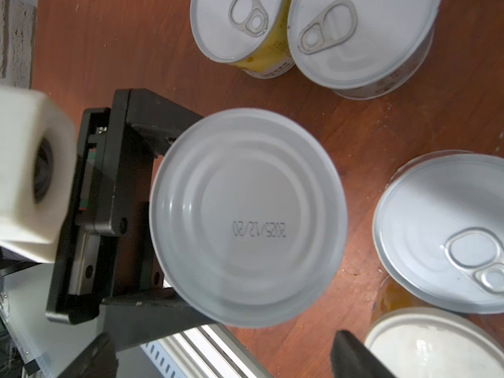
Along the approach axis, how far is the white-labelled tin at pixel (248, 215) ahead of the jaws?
about 0.023 meters
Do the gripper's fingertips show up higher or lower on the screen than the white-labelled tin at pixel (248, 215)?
lower
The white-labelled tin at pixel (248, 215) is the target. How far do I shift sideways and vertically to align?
0.010 meters right and 0.036 meters up
